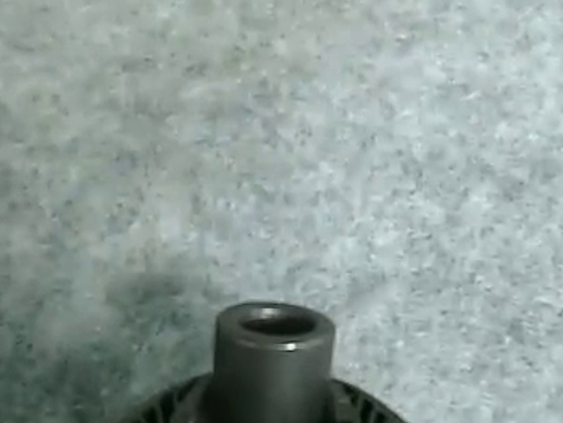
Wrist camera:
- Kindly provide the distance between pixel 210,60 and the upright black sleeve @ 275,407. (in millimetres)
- About 111 millimetres.
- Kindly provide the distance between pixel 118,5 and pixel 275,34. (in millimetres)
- About 43 millimetres.
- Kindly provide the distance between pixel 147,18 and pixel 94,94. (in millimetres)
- About 28 millimetres.
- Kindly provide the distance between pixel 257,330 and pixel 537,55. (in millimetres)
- About 127 millimetres.
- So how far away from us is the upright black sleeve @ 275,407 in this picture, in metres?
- The depth is 0.111 metres.
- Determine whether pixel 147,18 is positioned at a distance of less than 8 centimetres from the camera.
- No.
